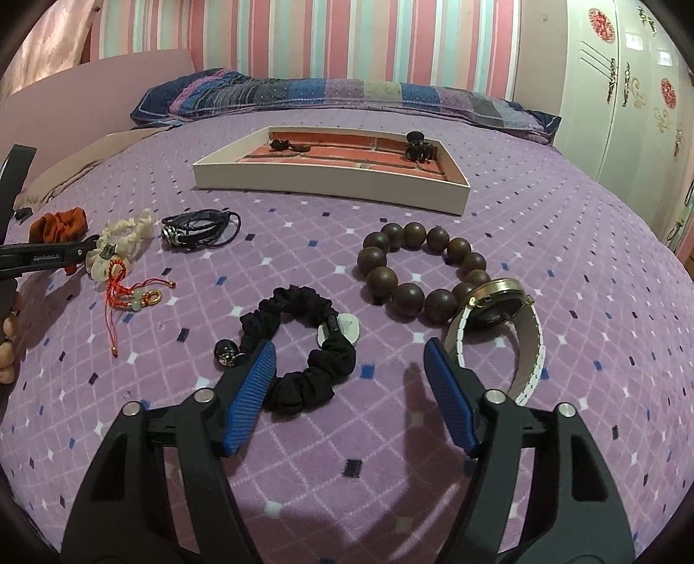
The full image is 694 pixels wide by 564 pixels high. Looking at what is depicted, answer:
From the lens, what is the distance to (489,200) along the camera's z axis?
0.308 meters

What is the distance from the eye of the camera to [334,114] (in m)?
0.801

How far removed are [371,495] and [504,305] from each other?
0.384 feet

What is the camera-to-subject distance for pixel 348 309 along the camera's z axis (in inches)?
6.23

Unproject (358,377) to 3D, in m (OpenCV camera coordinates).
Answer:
(0.006, 0.049, 0.124)

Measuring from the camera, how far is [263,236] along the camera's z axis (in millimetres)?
212

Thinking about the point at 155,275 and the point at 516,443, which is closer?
the point at 516,443

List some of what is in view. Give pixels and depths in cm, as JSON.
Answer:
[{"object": "tray", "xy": [330, 177], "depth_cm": 26.7}, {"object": "watch", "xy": [499, 320], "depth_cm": 14.2}, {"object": "black scrunchie", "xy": [299, 347], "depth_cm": 13.5}]

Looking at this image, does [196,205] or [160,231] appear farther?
[196,205]

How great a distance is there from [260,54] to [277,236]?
6.182ft

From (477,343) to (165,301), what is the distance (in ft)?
0.662

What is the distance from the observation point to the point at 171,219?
0.219m

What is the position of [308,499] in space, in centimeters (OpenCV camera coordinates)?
(-1.5, 9.0, 8.0)

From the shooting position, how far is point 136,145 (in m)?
0.662

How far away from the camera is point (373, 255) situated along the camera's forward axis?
17.3 cm

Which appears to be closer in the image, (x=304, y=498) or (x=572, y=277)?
(x=304, y=498)

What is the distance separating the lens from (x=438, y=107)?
0.932 m

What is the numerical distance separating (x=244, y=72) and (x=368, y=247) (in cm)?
196.1
